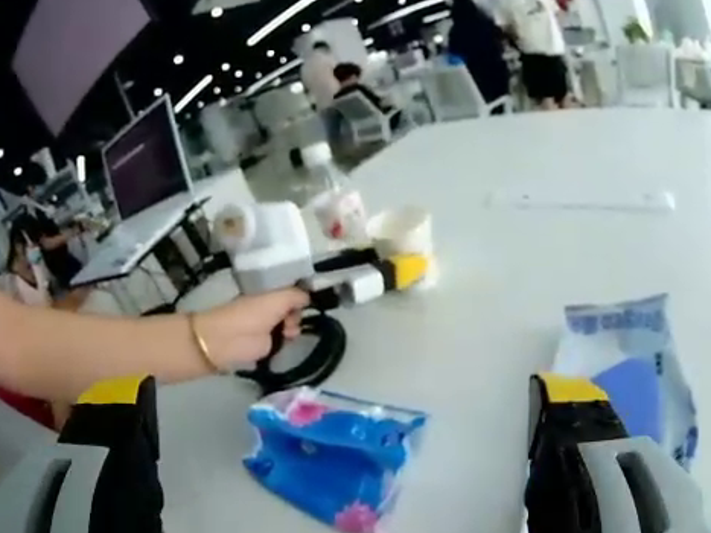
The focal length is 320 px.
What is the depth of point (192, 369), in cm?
22.6
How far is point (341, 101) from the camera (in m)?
2.72
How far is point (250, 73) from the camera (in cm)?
451.9
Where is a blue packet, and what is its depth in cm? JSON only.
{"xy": [331, 451], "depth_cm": 18.5}
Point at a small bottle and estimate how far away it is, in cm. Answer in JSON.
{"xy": [335, 200], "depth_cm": 37.1}
